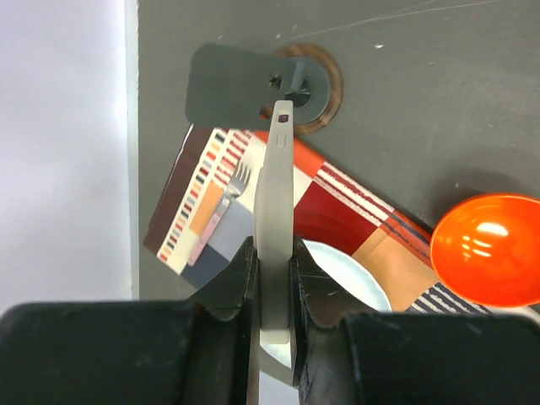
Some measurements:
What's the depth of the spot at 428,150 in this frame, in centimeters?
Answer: roughly 33.5 centimeters
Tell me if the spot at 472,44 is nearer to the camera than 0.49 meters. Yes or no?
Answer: yes
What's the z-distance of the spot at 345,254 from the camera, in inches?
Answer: roughly 14.5 inches
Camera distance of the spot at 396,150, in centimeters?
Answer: roughly 34.7 centimeters
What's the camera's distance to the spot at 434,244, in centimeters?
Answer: roughly 31.2 centimeters
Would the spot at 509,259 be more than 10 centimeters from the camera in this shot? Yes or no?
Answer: yes
